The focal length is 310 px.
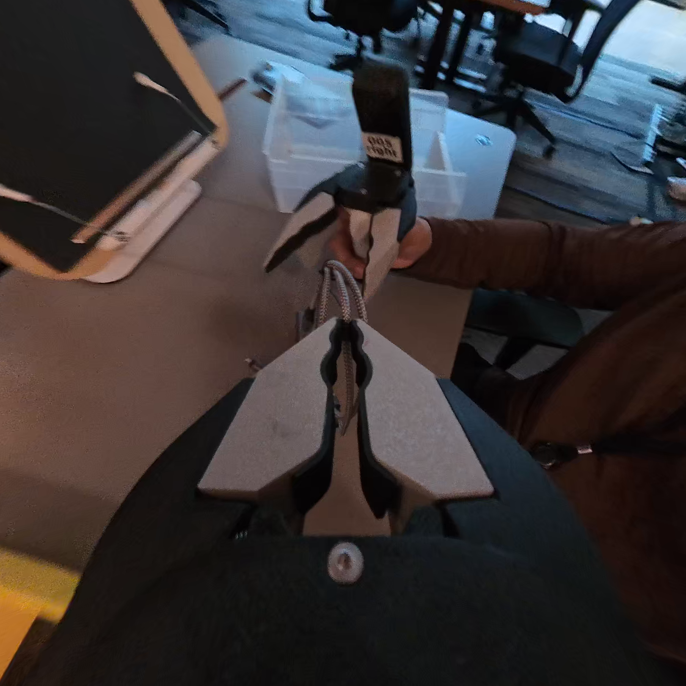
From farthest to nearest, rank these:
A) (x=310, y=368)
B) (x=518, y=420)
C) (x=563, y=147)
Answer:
(x=563, y=147) > (x=518, y=420) > (x=310, y=368)

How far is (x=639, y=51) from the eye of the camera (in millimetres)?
3061

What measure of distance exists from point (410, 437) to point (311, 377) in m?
0.04

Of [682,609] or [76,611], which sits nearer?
[76,611]

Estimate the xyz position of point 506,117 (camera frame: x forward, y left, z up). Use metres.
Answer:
(1.989, -1.068, 1.459)

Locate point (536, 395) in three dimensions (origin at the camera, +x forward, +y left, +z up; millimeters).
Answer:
(433, -280, -76)

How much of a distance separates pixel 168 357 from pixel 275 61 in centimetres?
76.1

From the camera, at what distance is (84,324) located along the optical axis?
38.1 centimetres

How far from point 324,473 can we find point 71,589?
0.28 metres

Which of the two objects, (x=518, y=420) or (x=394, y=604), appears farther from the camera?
(x=518, y=420)

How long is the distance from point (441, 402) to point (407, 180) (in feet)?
0.91

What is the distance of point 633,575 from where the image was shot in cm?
29.0

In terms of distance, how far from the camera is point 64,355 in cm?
36.1

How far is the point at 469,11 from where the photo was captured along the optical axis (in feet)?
4.33

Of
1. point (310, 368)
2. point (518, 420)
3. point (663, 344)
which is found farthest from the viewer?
point (518, 420)

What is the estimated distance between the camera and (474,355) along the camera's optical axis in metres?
0.60

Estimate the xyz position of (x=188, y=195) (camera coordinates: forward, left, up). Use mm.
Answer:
(496, 244, 234)

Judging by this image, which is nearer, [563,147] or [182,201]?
[182,201]

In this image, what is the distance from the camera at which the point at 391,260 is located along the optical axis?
0.874 ft

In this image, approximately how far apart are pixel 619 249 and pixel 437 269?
0.782 ft

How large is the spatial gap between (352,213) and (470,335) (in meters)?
1.16

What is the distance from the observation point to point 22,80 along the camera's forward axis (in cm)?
28.0

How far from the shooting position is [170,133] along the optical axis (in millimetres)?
389
